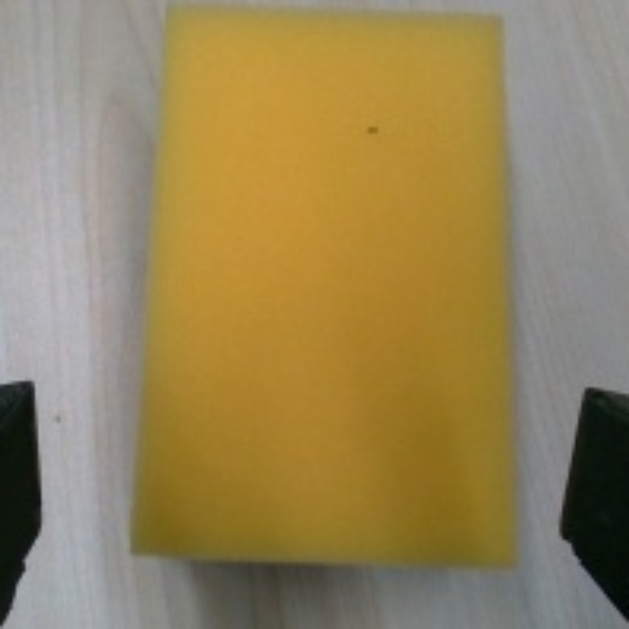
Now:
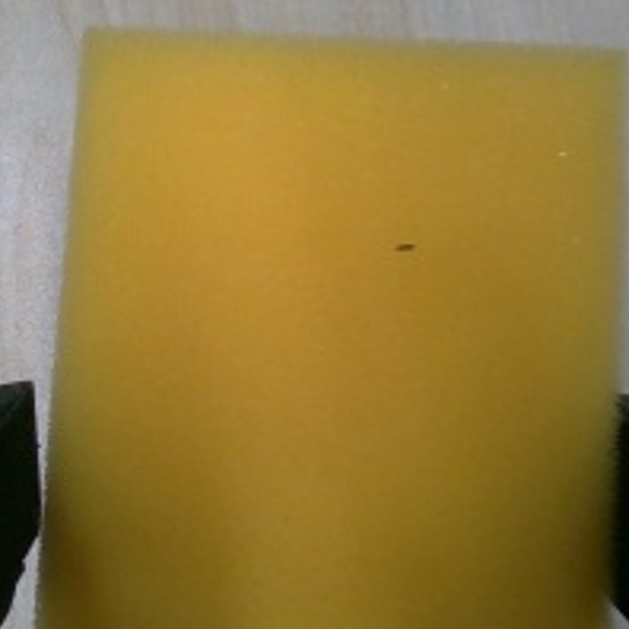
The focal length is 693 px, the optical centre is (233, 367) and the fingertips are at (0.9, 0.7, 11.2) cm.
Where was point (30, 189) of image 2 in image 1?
[105, 149]
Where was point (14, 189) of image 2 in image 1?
[94, 150]
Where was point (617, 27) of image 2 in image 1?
[509, 23]
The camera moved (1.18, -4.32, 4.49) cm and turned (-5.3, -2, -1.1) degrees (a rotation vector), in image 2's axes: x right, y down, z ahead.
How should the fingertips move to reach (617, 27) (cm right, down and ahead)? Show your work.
Match in image 1: (509, 23)
Lens distortion: small
With the camera's turn undone = (509, 23) rotated by (5.3, 2, 1.1) degrees = (561, -61)
Shift in y = -61 − 27 = -88 px
Pixels from centre = -61 − 367 = -428 px
Depth = (focal length × move down − pixels from centre × move ahead) / shift = (693 × (-4.32) − (-428) × 4.49) / (-88) = (-2993.76 − (-1921.72)) / (-88) = -1072.04 / (-88) = 12.2 cm
Right of the camera = (x − centre x) × depth / focal length = (617 − 233) × 12.2 / 693 = 6.8 cm
Down from the camera = (y − centre y) × depth / focal length = (27 − 367) × 12.2 / 693 = -6.0 cm
From the fingertips = (right, down, depth) − fingertips = (6.8, -6.0, 12.2) − (0.9, 0.7, 11.2) = (5.9, -6.7, 1.0) cm
Between the fingers? no
